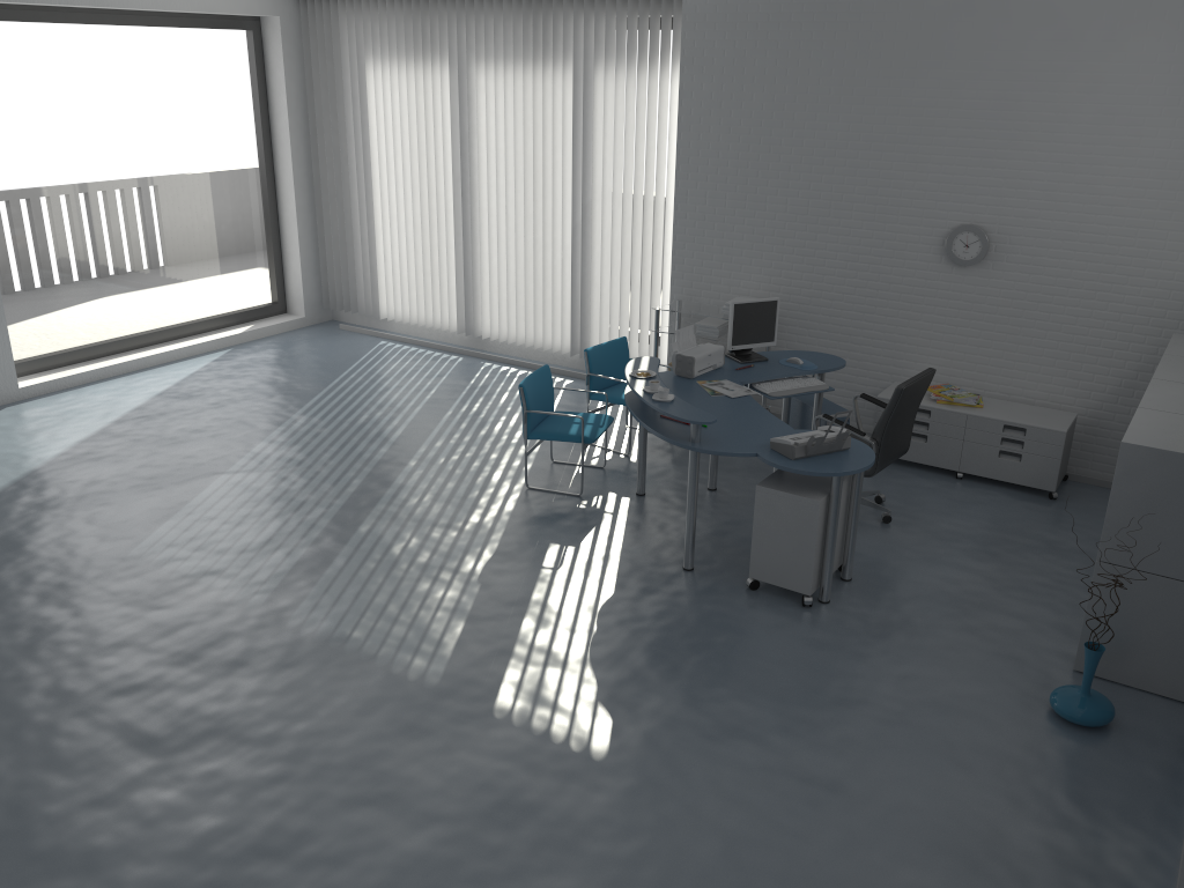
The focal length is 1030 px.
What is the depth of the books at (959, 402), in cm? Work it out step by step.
Endpoints: (935, 402), (983, 402)
True size ~ 32.6 cm
Apparent size = 983 - 935 = 48 px
Distance from the camera = focal length * true size / apparent size = 1030 * 32.6 / 48 = 699.5 cm
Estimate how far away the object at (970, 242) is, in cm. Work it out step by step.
Endpoints: (944, 245), (990, 245)
True size ~ 31.2 cm
Apparent size = 990 - 944 = 46 px
Distance from the camera = focal length * true size / apparent size = 1030 * 31.2 / 46 = 698.6 cm
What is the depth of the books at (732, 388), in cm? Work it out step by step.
Endpoints: (702, 382), (755, 394)
True size ~ 33.2 cm
Apparent size = sqrt((755 - 702)**2 + (394 - 382)**2) = 54 px
Distance from the camera = focal length * true size / apparent size = 1030 * 33.2 / 54 = 633.3 cm
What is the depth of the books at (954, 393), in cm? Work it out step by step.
Endpoints: (928, 391), (981, 397)
True size ~ 36.6 cm
Apparent size = sqrt((981 - 928)**2 + (397 - 391)**2) = 53 px
Distance from the camera = focal length * true size / apparent size = 1030 * 36.6 / 53 = 711.3 cm
